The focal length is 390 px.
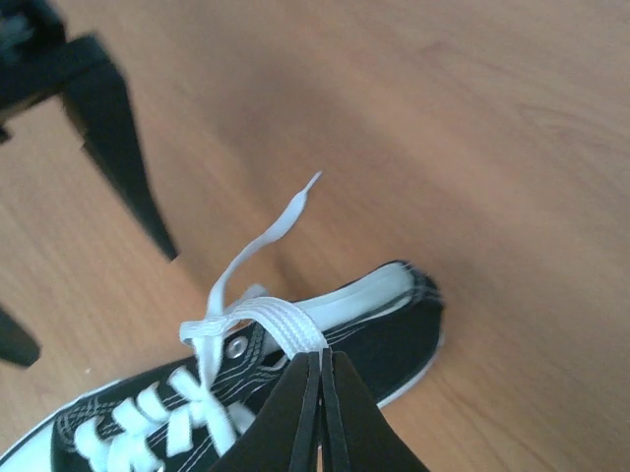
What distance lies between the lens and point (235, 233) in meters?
0.267

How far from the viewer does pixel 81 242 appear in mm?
275

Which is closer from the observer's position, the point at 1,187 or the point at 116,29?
the point at 1,187

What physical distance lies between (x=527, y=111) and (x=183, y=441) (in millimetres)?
307

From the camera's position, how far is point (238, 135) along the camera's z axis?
30.1cm

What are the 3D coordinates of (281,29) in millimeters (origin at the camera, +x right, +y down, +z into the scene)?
(-31, -186, 345)

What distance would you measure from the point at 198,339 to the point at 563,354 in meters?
0.200

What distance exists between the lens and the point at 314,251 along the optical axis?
0.256 m

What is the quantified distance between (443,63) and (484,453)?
279 mm

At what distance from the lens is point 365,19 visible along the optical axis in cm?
34.1

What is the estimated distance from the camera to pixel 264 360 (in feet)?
0.571

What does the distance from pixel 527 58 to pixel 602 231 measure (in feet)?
0.505

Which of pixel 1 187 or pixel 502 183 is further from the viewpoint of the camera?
pixel 1 187

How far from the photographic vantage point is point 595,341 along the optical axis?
8.60 inches

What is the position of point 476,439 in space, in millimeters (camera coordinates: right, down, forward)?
(86, 109, 205)

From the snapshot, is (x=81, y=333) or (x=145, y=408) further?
(x=81, y=333)

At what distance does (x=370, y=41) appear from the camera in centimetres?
32.9

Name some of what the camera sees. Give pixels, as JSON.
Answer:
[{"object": "lace", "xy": [285, 329]}]
